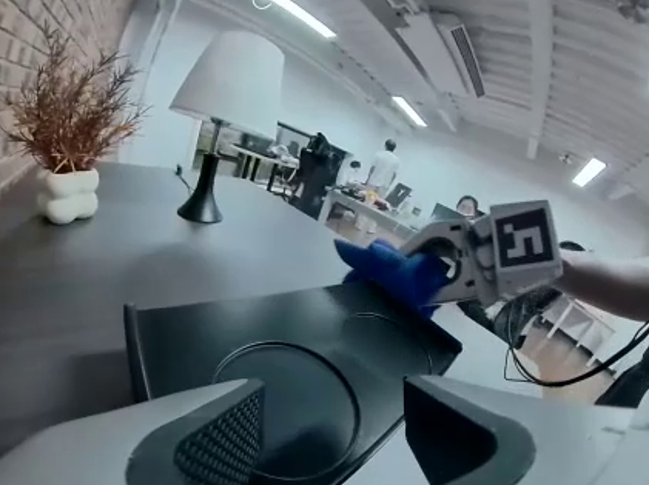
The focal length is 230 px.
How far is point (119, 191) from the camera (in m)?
0.420
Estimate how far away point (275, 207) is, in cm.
74.4
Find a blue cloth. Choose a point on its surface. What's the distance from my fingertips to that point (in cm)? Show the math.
Where the fingertips would meet: at (342, 365), depth ≈ 11.0 cm
Blue cloth: at (418, 276), depth ≈ 26.0 cm
Ahead = object depth - fingertip depth = 26.0 - 11.0 = 15.0 cm
Right of the fingertips ≈ 9.9 cm
Down from the fingertips ≈ -3.3 cm
Total distance = √(ahead² + right² + down²) = √(15.0² + 9.9² + (-3.3)²) = 18.3 cm
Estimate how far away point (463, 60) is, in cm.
187.7
